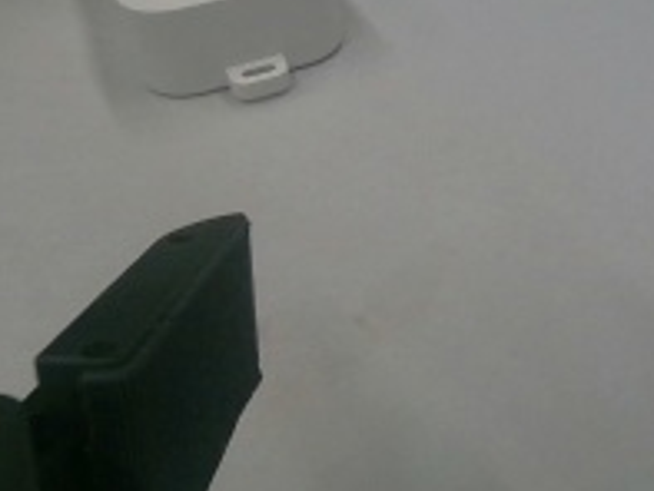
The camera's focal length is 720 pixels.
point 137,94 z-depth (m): 0.24
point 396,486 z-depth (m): 0.14
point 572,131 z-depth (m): 0.21
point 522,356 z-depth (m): 0.16
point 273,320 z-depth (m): 0.17
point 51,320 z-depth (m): 0.18
